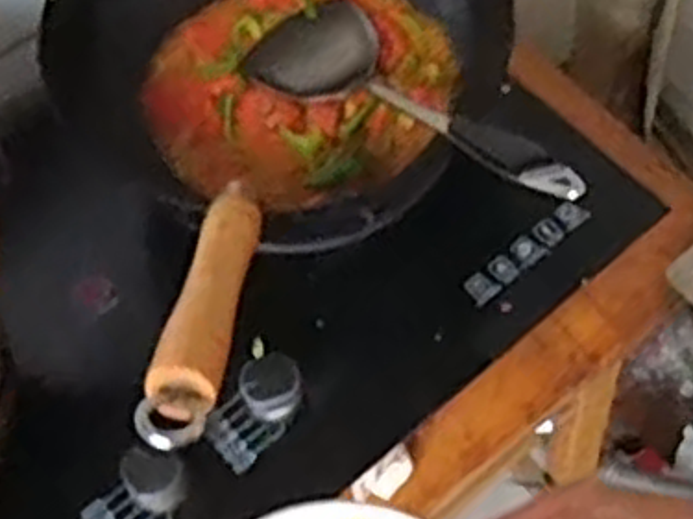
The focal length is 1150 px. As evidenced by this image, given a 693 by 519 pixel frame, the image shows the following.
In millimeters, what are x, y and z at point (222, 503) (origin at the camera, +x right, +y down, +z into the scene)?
(-81, 162, 785)

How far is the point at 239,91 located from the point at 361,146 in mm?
106

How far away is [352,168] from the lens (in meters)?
0.804

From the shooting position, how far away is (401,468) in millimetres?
847

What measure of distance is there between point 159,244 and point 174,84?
0.388 feet

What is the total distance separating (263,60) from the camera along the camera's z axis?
86.5cm

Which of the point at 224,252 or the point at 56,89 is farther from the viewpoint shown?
the point at 56,89

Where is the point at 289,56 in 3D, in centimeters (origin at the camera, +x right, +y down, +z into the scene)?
(-4.2, -15.2, 86.4)

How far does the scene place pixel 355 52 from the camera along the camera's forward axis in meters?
0.851

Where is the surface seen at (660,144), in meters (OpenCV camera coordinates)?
(0.451, -0.165, 1.613)

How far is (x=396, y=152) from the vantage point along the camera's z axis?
79.9cm

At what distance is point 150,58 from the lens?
2.867ft

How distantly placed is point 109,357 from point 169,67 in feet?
0.704

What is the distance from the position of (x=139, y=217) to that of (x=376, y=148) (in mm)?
173

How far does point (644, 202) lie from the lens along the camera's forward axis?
0.869 m

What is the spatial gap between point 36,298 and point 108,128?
0.417 feet

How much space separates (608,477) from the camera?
1.281 meters

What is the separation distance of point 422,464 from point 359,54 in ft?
1.021

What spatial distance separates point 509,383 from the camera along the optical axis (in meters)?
0.889
